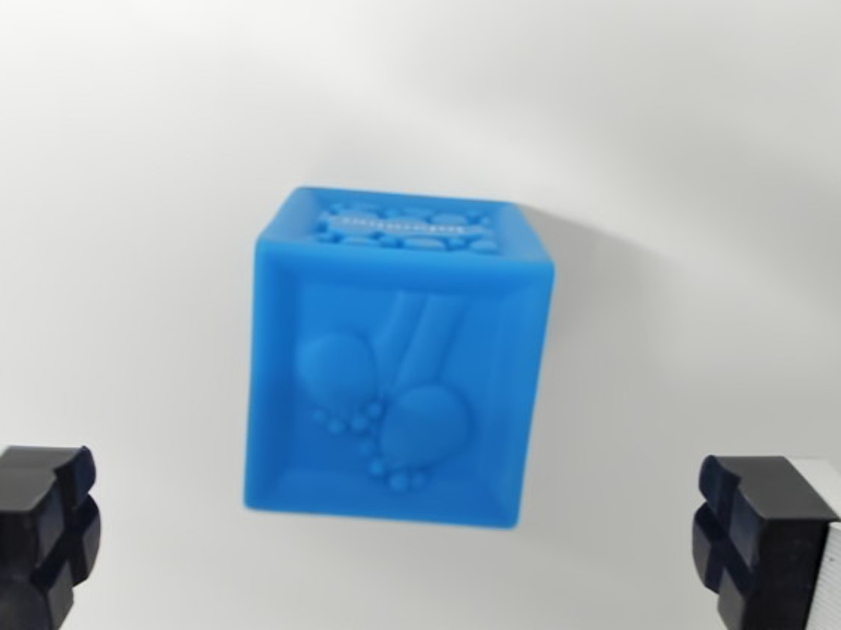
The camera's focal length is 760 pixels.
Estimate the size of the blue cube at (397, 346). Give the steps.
Actual span ≈ 7.3 cm
Endpoints: (385, 516), (409, 197)
Apparent span = √((409 − 385)² + (516 − 197)²) = 320 px
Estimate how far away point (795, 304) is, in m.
0.194
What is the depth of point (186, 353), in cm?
19.6
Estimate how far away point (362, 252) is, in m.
0.141
